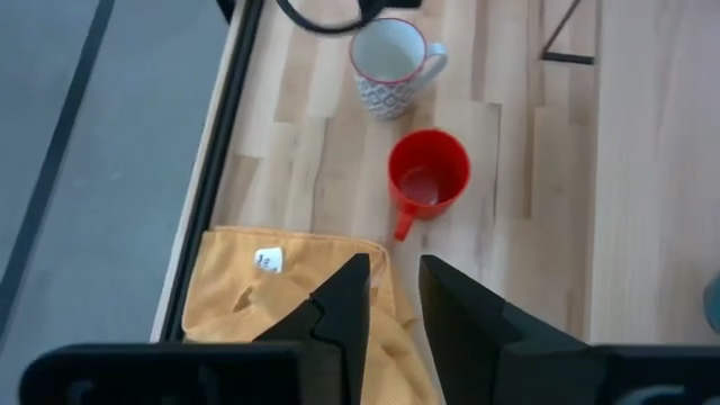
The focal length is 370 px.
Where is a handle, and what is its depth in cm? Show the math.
Position in the image: (435, 48)
Edges: (425, 85), (441, 44)
Apparent size = √((441 - 425)² + (85 - 44)²) = 44 px
Actual size ≈ 5.0 cm
Depth = focal length · actual size / apparent size = 370 · 5.0 / 44 = 42.0 cm
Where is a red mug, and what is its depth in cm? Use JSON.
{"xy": [429, 164], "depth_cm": 45.4}
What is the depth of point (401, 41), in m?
0.415
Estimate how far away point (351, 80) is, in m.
0.515
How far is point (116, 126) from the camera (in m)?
1.688
